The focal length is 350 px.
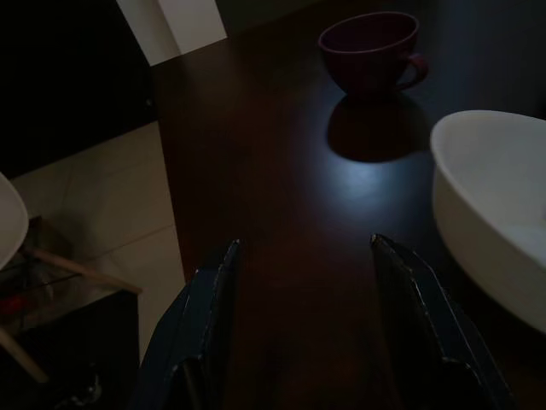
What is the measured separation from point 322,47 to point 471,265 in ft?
0.864

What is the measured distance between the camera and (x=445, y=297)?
0.077 metres

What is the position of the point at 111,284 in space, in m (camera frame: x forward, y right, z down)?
(1.011, -0.479, 0.235)

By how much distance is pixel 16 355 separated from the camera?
829 millimetres

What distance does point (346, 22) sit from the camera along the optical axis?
0.368 meters

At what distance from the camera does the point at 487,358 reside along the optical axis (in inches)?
2.56

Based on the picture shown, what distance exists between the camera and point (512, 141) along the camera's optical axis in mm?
194

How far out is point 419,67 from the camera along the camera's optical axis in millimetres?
310

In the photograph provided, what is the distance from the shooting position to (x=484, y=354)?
0.215 ft

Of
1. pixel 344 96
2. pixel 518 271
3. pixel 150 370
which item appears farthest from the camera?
pixel 344 96

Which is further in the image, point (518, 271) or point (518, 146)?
point (518, 146)

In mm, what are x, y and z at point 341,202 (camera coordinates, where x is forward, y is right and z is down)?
(265, 50, -2)

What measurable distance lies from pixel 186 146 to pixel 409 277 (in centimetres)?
34.0

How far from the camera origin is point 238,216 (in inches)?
11.17

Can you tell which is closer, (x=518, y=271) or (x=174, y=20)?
(x=518, y=271)

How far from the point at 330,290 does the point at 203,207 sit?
0.141 m

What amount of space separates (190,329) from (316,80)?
393 millimetres

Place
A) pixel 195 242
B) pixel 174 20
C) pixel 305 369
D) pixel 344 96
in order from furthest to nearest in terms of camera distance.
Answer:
pixel 174 20 > pixel 344 96 > pixel 195 242 > pixel 305 369

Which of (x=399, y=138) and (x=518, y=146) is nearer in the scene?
(x=518, y=146)

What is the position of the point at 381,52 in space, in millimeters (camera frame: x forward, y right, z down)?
(303, 93, -133)

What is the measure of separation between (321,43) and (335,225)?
20.1cm

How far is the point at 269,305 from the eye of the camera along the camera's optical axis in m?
0.219

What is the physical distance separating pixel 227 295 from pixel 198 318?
0.046 feet
